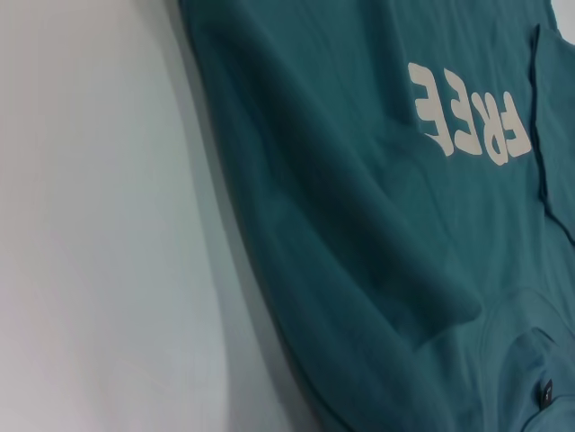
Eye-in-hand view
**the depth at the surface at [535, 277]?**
352 mm

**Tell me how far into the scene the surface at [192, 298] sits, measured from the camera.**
169 mm

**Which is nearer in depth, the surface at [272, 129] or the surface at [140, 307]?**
the surface at [140, 307]

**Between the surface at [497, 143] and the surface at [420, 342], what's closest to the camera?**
the surface at [420, 342]

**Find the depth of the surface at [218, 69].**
186 mm

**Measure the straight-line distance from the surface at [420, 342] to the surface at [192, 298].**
98 mm

